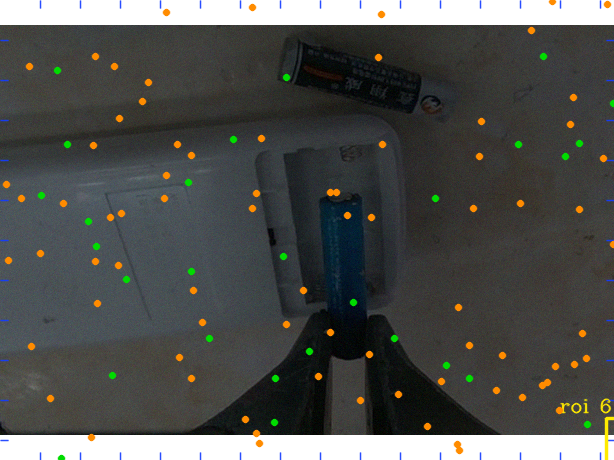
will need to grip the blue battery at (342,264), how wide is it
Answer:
1.0 cm
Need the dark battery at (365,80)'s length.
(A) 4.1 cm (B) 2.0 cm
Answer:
(A)
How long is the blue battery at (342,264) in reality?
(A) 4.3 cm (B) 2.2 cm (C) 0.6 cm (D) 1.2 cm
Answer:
(A)
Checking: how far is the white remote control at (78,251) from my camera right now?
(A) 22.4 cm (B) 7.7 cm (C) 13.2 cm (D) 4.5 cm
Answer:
(C)
